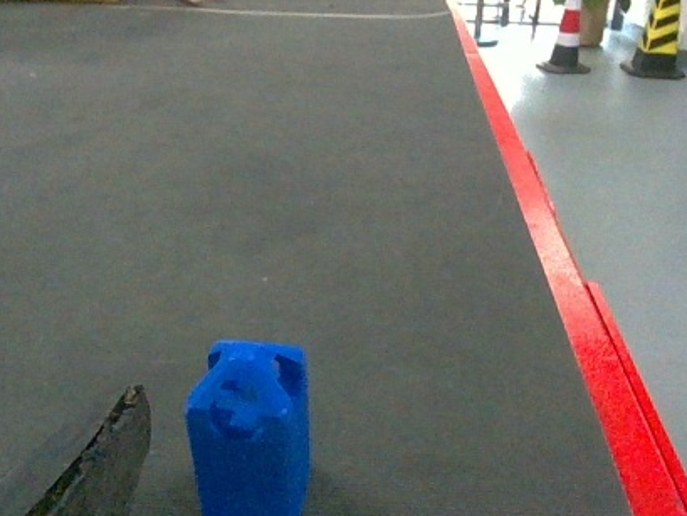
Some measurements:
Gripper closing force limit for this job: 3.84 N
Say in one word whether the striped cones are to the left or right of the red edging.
Right

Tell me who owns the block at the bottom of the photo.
Can't tell from the photo.

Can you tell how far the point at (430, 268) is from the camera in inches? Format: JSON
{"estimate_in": 21}

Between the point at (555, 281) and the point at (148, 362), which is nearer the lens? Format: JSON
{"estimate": "point at (148, 362)"}

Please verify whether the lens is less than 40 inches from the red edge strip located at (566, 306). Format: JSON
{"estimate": true}

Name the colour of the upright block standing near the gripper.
The block is blue.

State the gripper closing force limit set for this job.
The gripper closing force limit is 3.84 N.

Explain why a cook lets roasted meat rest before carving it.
Resting helps the meat keep more of its juices when it is cut.

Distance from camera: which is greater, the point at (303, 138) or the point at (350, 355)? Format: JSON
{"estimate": "point at (303, 138)"}

